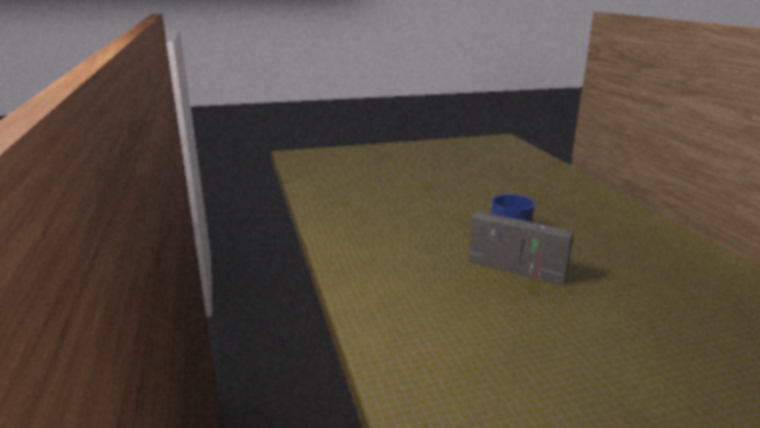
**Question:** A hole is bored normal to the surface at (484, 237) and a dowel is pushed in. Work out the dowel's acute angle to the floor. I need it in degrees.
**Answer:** 0°

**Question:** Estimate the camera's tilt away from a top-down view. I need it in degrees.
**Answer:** 67°

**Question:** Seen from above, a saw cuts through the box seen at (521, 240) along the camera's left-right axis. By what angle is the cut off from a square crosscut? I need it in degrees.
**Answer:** 60°

